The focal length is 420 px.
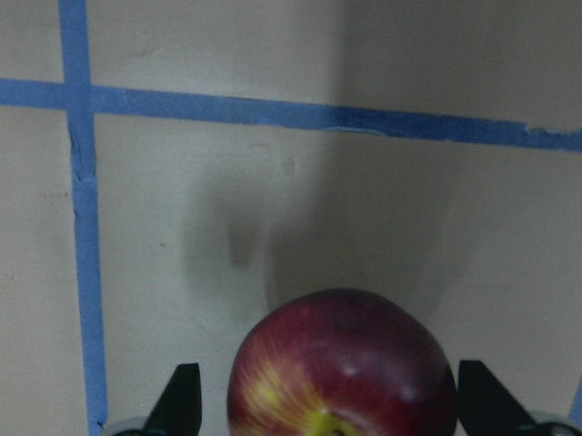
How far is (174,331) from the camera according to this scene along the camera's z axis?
19.2 centimetres

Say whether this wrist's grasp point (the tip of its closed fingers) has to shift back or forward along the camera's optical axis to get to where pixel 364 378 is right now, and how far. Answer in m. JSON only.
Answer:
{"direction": "back", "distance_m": 0.033}

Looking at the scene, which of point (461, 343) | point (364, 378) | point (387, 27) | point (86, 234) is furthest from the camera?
point (461, 343)

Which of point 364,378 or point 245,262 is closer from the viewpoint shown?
point 364,378

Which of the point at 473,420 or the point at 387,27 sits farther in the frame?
the point at 387,27

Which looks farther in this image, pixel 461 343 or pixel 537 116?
pixel 461 343

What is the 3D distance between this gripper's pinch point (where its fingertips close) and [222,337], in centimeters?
5.6

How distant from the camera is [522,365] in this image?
204 millimetres

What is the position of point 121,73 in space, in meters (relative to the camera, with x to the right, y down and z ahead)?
(-0.065, -0.055, 0.158)

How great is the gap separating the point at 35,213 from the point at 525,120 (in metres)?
0.203

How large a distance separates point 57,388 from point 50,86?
13.8 centimetres

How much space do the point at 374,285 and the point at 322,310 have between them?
0.177ft

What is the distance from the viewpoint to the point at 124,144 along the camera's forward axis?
166mm

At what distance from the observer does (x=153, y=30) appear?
0.154 metres

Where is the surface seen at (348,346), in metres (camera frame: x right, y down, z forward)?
(0.017, 0.040, 0.131)

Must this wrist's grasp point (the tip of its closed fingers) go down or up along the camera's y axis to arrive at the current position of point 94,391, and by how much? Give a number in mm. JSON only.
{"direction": "down", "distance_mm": 25}

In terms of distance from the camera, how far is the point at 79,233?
0.177 m

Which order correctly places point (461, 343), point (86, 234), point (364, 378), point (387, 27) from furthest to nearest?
point (461, 343), point (86, 234), point (387, 27), point (364, 378)

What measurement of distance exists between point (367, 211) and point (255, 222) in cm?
4.7

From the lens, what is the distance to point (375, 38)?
0.517ft

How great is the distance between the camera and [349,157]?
171 mm

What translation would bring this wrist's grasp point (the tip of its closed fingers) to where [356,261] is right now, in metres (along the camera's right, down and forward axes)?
(0.015, -0.039, 0.024)

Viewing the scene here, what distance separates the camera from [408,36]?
0.158 m

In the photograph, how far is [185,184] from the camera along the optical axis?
0.172 m

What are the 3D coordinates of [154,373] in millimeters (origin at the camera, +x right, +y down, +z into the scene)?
(-66, 73, 199)

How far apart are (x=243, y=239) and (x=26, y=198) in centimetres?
8.9

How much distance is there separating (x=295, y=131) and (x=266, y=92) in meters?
0.018
